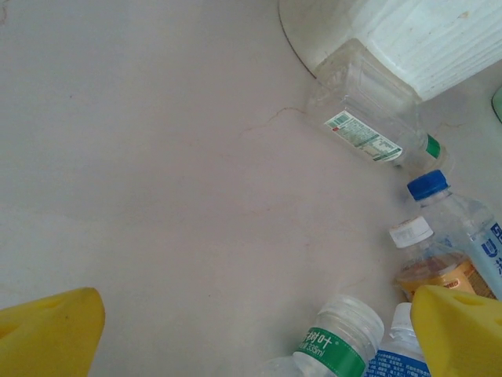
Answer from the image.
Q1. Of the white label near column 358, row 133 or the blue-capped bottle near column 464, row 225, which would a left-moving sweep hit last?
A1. The white label

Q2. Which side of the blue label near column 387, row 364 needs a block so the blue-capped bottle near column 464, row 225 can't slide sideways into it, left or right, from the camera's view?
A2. Right

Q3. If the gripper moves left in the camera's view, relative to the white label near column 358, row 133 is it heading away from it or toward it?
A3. Away from it

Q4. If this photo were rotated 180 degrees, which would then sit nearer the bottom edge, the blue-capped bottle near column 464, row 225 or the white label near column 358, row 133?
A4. The white label

